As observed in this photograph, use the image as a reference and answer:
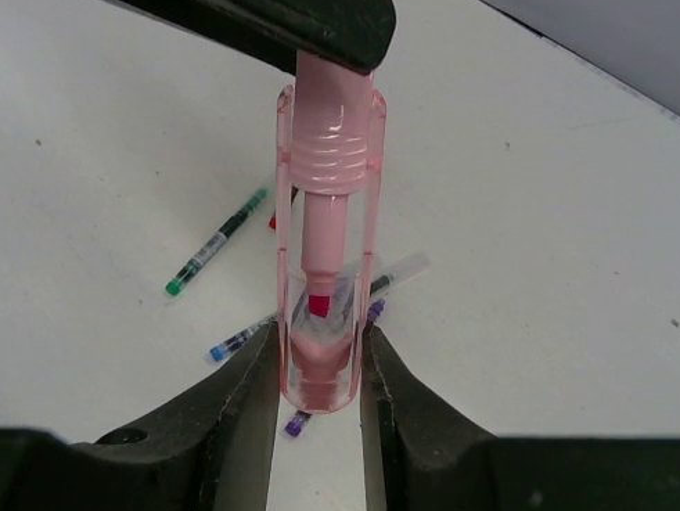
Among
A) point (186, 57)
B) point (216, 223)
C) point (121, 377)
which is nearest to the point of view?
point (121, 377)

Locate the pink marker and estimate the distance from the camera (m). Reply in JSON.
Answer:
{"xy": [323, 216], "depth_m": 0.131}

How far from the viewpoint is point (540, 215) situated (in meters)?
0.457

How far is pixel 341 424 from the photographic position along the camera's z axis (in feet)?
1.115

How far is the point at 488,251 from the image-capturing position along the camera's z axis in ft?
1.410

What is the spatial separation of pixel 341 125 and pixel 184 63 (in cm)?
45.8

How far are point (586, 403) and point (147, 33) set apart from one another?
52.0 centimetres

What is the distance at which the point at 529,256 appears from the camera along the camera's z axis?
16.95 inches

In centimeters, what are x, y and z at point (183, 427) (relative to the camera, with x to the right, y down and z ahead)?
(-2.3, 2.5, 7.9)

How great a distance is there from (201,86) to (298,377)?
1.430 feet

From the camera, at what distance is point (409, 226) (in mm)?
438

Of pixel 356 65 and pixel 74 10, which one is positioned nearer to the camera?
pixel 356 65

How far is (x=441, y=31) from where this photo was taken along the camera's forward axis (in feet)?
1.969

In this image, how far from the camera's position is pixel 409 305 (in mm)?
395

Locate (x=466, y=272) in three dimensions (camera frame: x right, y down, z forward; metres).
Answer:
(0.097, 0.013, 0.416)

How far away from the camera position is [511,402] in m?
0.358

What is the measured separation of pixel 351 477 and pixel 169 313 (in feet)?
0.540

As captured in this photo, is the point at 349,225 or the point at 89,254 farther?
the point at 89,254
